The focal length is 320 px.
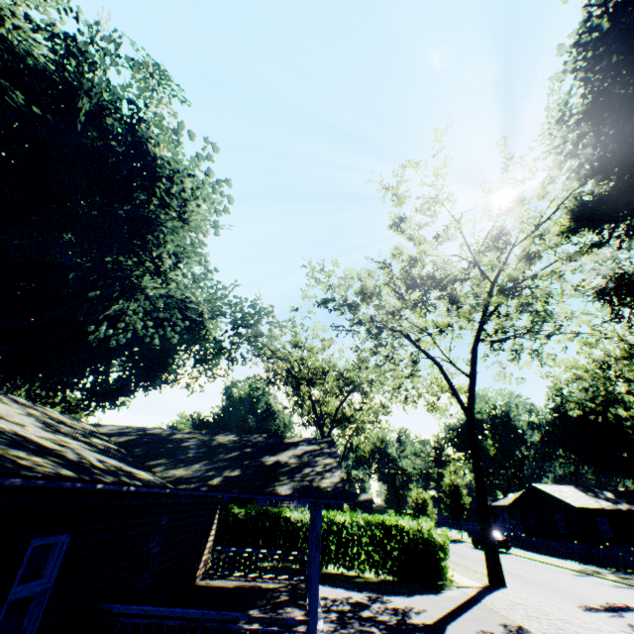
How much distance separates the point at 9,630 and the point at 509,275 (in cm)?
2600

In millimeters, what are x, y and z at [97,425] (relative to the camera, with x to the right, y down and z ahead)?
(-9420, 4657, 13609)

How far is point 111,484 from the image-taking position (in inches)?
213

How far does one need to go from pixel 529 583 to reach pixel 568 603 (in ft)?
14.1

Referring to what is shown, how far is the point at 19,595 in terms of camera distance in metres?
5.17

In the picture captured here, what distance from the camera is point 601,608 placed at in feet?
46.5

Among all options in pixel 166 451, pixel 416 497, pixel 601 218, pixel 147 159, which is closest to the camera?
pixel 166 451

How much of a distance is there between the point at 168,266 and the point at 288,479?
10.5 metres

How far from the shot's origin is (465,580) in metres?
17.8

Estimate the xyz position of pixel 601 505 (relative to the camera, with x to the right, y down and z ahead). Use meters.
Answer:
(29.37, 19.46, 32.69)

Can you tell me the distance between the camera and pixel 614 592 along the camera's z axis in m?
17.4

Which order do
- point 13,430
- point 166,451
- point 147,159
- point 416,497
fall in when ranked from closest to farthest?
point 13,430, point 166,451, point 147,159, point 416,497

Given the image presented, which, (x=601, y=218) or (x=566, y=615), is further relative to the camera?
(x=601, y=218)

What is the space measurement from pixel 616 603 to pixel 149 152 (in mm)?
30941

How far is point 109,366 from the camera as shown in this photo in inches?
915

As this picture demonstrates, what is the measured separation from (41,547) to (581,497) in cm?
4709

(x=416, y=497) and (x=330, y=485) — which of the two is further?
(x=416, y=497)

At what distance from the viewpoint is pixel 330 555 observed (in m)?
17.6

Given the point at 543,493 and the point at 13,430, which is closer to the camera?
the point at 13,430

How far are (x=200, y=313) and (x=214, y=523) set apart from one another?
11.9 m

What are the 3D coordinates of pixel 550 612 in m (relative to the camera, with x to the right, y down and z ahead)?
(9.48, 12.02, 12.88)

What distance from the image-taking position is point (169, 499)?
419 inches

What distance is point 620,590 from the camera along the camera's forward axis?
1805cm
